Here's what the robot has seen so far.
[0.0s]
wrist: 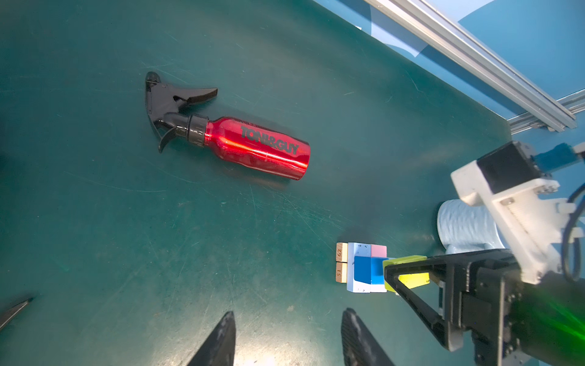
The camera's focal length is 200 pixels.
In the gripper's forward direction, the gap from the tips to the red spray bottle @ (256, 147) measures six inches.
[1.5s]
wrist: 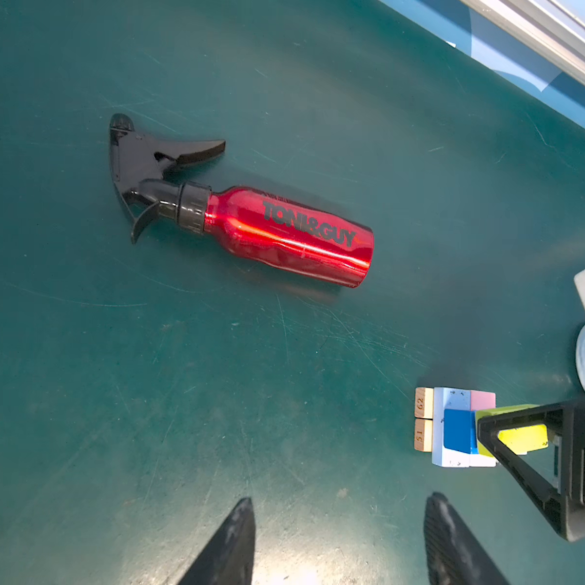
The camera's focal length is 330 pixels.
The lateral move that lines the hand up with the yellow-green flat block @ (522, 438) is five inches to the right.
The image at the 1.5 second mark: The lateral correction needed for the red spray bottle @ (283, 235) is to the left.
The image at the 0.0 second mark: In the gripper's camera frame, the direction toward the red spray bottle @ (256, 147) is up.
